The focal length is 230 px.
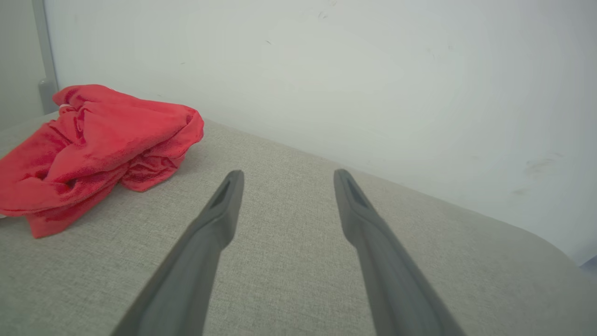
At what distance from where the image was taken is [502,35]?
491 millimetres

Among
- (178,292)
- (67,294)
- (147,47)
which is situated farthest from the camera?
(147,47)

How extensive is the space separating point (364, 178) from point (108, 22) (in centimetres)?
75.0

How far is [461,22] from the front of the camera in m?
0.489

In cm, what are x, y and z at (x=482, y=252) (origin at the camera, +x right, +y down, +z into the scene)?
(31.1, 15.3, 36.5)

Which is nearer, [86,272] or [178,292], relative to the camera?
[178,292]

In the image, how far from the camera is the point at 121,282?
0.183 meters

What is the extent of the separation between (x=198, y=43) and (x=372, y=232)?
0.652 meters

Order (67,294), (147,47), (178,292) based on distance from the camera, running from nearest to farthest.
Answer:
(178,292) < (67,294) < (147,47)

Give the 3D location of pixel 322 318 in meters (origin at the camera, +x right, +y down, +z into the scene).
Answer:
(0.024, 0.147, 0.207)

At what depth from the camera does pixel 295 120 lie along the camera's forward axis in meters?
0.642

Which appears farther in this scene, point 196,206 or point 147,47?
point 147,47

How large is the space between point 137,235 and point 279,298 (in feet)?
0.490

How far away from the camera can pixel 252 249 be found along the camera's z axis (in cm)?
24.2

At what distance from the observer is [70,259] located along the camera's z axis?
0.184 meters

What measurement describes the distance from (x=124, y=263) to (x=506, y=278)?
49.7cm

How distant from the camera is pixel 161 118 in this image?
0.261m

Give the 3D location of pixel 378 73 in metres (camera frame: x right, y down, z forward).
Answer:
(0.203, -0.217, 0.559)

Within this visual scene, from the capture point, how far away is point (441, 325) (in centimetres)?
4.8

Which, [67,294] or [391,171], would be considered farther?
[391,171]

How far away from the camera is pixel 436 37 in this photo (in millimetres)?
509

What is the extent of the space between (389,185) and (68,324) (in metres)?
0.482

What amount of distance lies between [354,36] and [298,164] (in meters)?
0.342
